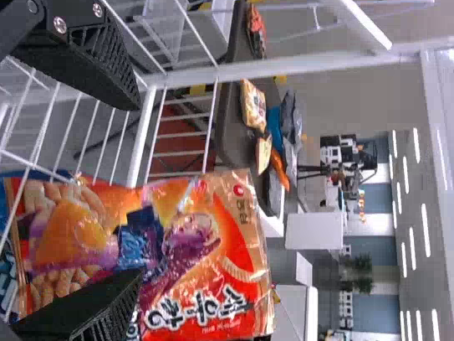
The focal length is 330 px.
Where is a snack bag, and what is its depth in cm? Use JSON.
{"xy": [191, 232], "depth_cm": 30.0}
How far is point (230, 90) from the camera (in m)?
1.157
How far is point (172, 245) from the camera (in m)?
0.291
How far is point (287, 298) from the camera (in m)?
3.110
